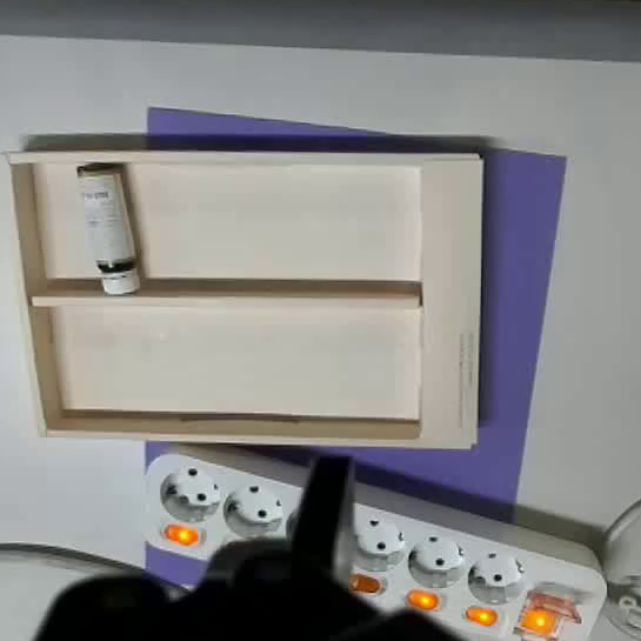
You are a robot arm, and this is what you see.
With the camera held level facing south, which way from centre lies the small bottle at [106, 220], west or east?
East.
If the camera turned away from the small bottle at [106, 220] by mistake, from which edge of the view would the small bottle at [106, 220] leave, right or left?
Left.
